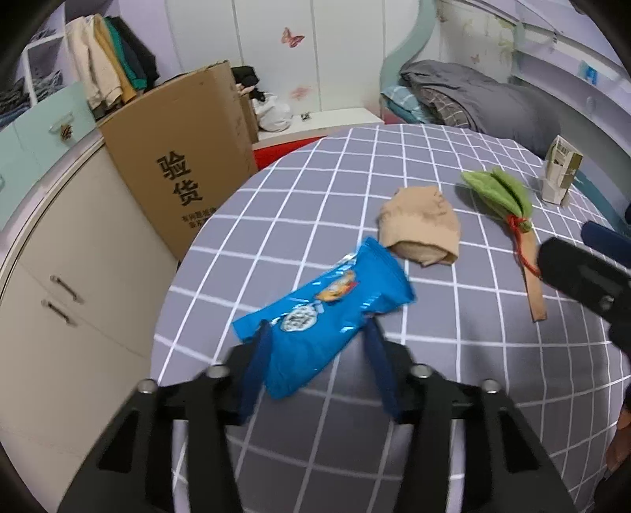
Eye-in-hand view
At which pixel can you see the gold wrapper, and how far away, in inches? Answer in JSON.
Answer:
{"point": null, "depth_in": null}
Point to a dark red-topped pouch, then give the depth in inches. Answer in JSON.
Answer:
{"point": null, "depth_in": null}
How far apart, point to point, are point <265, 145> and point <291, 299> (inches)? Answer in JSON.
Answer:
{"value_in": 44.0}
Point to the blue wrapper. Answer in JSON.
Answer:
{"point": [323, 312]}
